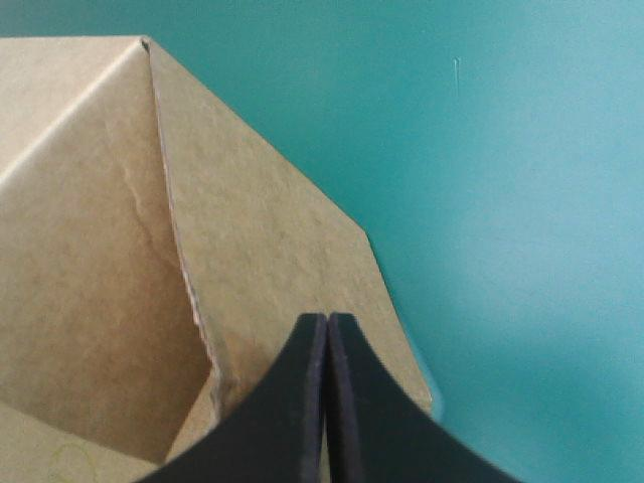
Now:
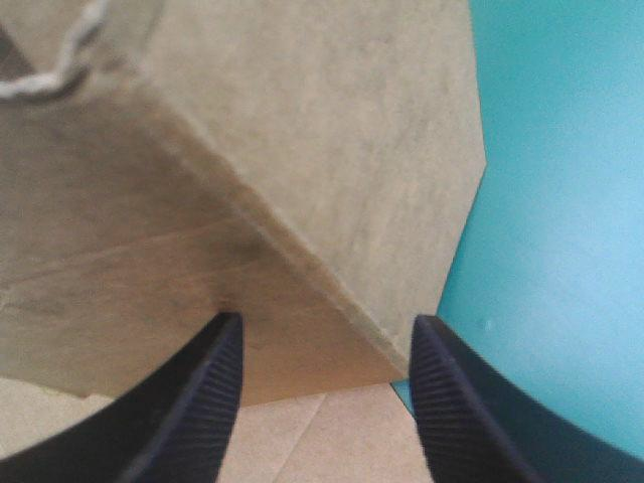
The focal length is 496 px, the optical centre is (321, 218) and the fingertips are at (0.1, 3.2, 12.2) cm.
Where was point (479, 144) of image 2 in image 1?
[353, 225]
